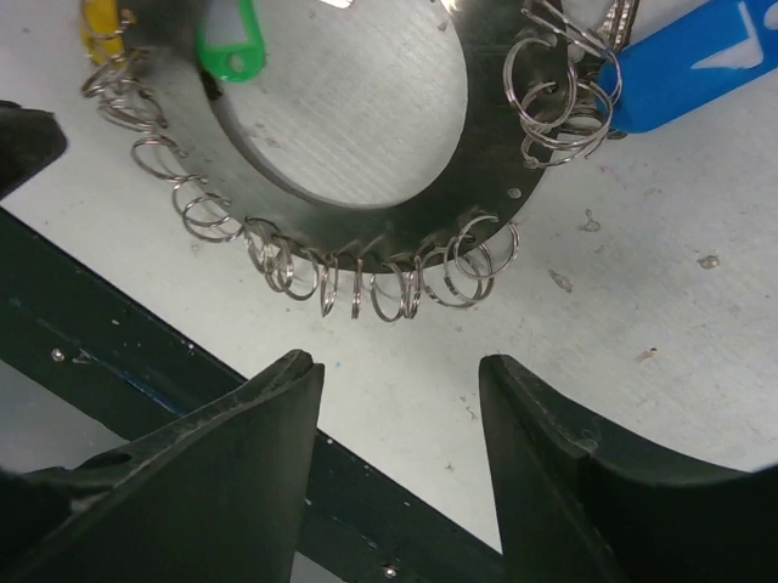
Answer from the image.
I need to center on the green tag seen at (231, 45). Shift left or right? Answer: left
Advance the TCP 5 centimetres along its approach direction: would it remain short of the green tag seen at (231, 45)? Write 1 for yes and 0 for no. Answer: 1
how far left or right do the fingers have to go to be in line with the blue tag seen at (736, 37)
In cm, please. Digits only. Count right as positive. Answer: 8.1
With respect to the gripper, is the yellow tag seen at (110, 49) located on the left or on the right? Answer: left
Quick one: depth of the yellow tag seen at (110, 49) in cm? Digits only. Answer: 17.4
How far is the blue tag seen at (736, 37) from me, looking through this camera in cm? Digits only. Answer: 12.4
